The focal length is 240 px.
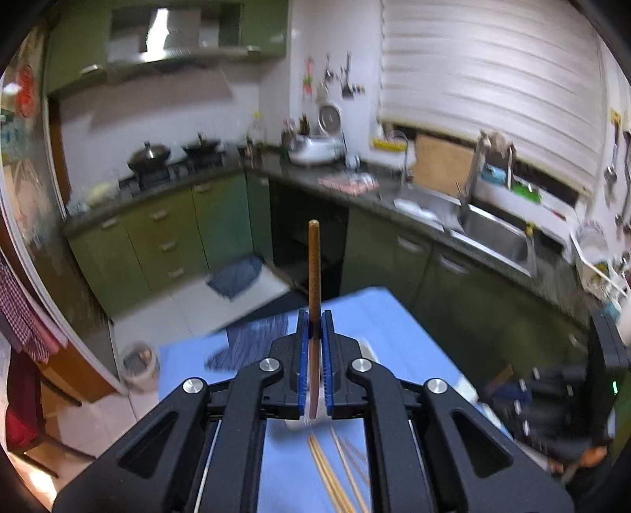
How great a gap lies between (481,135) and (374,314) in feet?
2.866

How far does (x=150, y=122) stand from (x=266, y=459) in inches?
78.46

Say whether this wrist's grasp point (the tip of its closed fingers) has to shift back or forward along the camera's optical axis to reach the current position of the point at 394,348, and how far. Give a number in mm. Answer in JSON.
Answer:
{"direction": "forward", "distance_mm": 359}

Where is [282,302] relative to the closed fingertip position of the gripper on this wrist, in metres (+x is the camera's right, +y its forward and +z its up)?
(-0.201, 1.446, -0.252)

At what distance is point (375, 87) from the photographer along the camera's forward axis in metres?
1.193

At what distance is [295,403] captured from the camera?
0.066m

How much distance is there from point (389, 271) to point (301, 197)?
1.893 feet

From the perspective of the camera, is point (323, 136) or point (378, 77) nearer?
point (378, 77)

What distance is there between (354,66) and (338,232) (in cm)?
111.9

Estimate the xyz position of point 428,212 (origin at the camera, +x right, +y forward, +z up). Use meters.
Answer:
(0.468, 0.900, 0.187)

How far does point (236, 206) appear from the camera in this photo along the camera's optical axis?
1.604 metres

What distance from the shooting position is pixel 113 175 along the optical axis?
112.0 cm

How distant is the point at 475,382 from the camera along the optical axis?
797 mm

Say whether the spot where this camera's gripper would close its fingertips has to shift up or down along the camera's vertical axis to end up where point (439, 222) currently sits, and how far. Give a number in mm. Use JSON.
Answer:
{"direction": "up", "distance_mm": 168}

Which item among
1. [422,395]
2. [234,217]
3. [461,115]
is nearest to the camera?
[422,395]

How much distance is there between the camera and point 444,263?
75.2cm

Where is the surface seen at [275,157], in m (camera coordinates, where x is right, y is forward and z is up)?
(-0.277, 1.647, 0.736)

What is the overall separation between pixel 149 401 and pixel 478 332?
1.561 m

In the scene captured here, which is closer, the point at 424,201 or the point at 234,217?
the point at 424,201

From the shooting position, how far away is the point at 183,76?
4.089 ft

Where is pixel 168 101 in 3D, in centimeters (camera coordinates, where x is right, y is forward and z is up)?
(-107.7, 128.6, 117.2)

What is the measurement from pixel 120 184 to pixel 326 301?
1633mm

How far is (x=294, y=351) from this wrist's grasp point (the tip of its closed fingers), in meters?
0.043

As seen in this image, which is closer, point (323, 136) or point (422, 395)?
point (422, 395)

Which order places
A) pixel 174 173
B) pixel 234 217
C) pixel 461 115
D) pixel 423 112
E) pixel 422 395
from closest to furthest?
pixel 422 395
pixel 461 115
pixel 423 112
pixel 174 173
pixel 234 217

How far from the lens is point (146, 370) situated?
0.872 metres

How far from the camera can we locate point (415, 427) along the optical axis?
6.2 centimetres
